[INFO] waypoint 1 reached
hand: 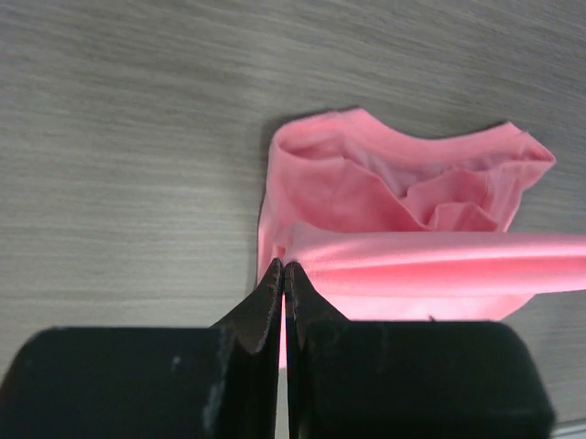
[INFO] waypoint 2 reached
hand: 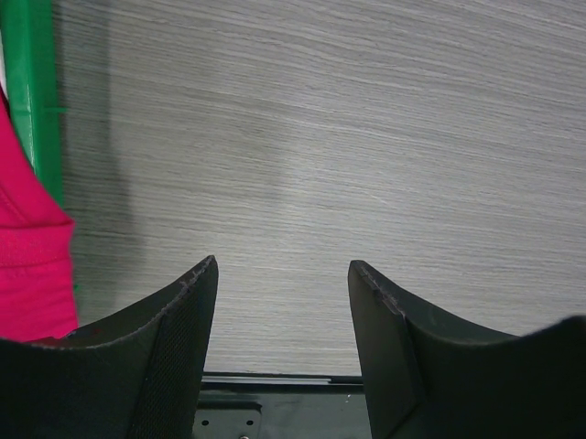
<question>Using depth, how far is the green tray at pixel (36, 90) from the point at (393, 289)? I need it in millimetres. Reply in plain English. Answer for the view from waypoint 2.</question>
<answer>A straight line from the green tray at pixel (36, 90) to the point at (393, 289) would be 196 millimeters long.</answer>
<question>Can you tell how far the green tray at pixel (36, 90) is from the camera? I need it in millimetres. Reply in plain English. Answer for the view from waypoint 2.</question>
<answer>The distance from the camera to the green tray at pixel (36, 90) is 180 millimeters.</answer>
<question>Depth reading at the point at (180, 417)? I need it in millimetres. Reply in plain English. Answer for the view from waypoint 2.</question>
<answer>The point at (180, 417) is at a depth of 97 millimeters.</answer>
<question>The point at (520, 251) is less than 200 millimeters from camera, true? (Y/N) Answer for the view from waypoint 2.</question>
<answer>N</answer>
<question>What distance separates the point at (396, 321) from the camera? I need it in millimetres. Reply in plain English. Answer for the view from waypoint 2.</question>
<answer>The depth of the point at (396, 321) is 88 millimeters.</answer>
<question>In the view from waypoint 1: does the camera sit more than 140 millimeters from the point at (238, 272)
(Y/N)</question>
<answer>Y</answer>
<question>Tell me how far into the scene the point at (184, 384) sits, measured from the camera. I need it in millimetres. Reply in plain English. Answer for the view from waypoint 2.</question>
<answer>The distance from the camera to the point at (184, 384) is 102 millimeters.</answer>
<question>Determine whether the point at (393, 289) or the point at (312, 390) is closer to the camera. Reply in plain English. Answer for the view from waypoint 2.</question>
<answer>From the camera's viewpoint, the closer of the point at (393, 289) and the point at (312, 390) is the point at (393, 289).</answer>
